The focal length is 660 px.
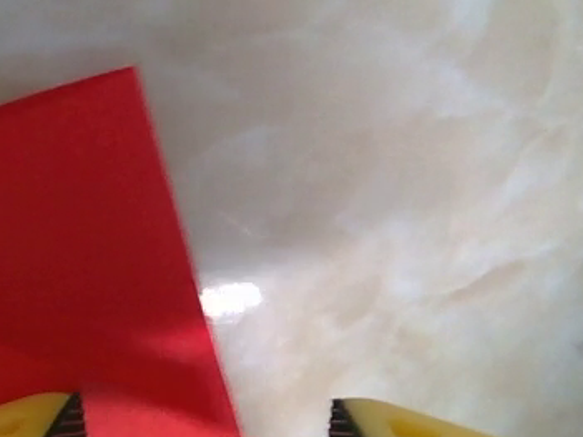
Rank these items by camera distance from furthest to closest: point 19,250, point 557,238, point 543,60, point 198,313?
point 557,238 > point 543,60 > point 198,313 > point 19,250

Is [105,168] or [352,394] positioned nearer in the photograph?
[105,168]

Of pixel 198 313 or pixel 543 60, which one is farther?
pixel 543 60

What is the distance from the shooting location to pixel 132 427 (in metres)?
0.11

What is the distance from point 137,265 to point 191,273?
0.01 meters

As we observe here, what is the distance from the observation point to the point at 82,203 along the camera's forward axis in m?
0.09

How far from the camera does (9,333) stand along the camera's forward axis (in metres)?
0.09

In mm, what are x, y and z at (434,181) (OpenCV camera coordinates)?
(27, -7, 130)

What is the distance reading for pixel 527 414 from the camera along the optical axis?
0.17 m

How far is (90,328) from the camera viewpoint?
98 mm

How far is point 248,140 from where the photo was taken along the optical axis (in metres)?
0.10

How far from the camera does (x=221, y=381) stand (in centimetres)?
11.8

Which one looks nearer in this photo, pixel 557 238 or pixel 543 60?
pixel 543 60

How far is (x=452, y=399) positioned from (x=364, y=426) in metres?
0.08

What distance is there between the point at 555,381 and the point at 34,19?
15.3cm

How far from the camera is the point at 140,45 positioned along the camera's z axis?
0.296ft

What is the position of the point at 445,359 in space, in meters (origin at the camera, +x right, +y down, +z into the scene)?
(0.033, 0.031, 0.150)

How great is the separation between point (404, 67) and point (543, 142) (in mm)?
43

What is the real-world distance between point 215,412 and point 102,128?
0.06 metres

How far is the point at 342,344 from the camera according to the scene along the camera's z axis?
0.13 metres

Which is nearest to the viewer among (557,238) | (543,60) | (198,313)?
(198,313)

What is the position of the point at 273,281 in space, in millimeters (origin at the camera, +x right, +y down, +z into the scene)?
(-4, 11, 117)
